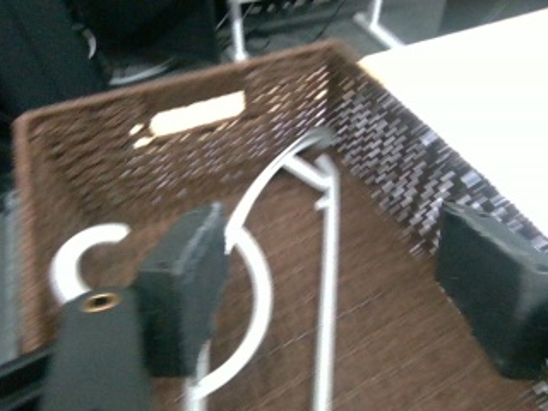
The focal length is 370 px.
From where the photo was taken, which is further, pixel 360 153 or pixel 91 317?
pixel 360 153

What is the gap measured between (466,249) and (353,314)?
0.222 metres

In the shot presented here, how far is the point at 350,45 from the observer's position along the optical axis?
74.75 inches

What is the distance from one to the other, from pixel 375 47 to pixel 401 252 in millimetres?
1835

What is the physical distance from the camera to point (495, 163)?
0.394 m

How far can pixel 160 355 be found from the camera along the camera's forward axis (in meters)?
0.072

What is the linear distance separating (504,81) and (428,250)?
1.098 feet

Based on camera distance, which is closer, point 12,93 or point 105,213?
point 105,213

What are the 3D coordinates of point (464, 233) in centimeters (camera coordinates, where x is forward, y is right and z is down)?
(8.5, 4.5, 0.7)

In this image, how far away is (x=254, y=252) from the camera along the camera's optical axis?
32.7 cm

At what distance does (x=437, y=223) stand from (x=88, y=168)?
29.0 cm

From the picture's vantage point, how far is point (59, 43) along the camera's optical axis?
1176mm

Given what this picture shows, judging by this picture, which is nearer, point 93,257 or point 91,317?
point 91,317

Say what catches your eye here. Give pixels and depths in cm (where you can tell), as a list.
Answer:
- hanger (329, 257)
- basket (399, 146): 29.5 cm

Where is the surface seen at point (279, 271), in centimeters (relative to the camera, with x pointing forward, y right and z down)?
(31.8, 0.6, 5.6)

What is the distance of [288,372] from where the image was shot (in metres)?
0.268

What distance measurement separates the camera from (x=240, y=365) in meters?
0.257

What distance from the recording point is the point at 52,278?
0.224 metres
